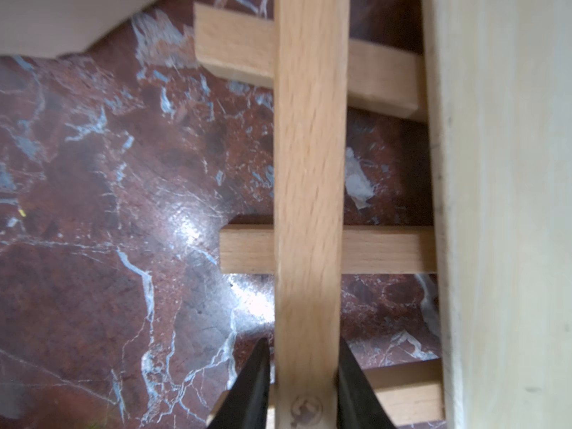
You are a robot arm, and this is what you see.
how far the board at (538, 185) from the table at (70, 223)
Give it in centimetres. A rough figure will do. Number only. 19
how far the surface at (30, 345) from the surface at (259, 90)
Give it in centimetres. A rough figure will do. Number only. 17
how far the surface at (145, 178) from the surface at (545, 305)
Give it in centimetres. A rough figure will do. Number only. 17
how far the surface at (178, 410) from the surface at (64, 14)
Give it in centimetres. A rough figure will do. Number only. 18
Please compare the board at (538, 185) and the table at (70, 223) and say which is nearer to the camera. board
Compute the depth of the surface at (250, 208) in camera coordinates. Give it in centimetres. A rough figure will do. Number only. 12
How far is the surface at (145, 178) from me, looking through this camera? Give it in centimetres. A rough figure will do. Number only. 12
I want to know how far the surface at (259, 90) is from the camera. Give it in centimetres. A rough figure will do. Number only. 11
